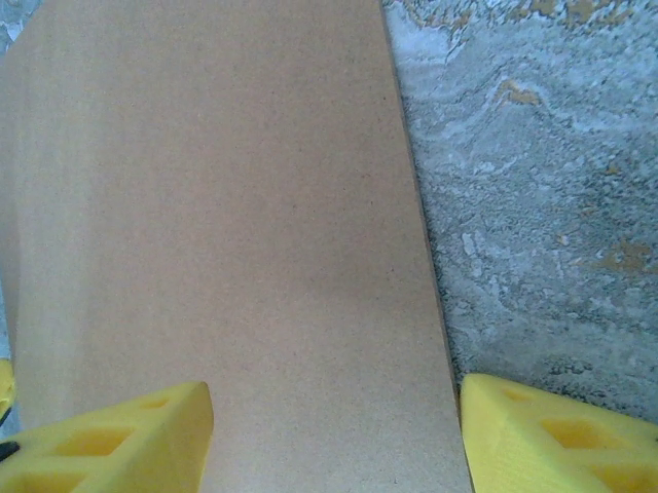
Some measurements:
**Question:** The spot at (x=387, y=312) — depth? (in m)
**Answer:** 0.103 metres

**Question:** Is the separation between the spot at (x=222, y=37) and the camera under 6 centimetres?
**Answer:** nope

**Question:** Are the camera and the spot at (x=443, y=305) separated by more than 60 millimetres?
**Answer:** yep

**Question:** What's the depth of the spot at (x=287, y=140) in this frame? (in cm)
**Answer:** 11.8 centimetres

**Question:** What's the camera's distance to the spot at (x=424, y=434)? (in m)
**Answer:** 0.099 metres

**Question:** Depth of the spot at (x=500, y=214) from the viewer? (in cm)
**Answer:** 8.7 centimetres

